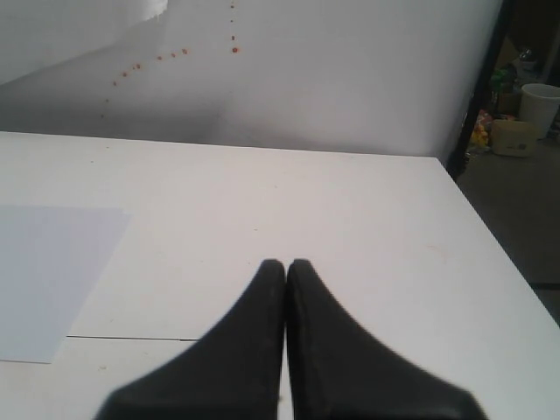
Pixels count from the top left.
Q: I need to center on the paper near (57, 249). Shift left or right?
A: left
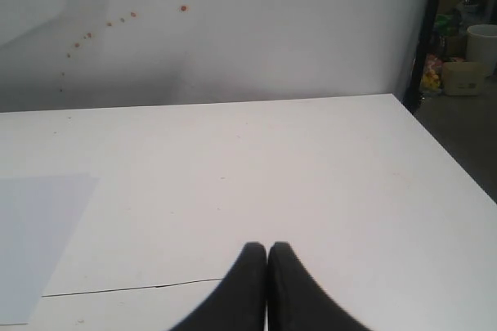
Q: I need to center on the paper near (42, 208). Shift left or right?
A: left
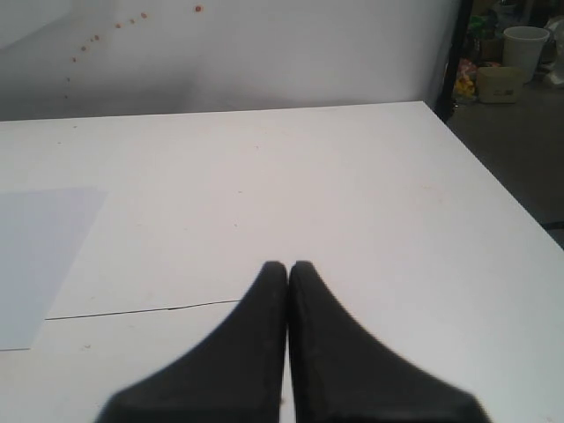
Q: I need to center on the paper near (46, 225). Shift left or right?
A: left
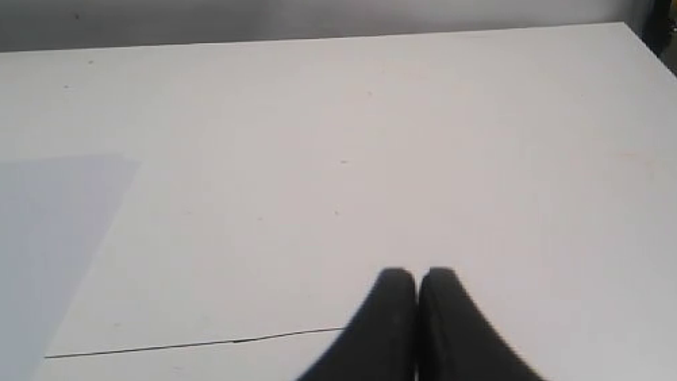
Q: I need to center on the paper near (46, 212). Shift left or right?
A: left
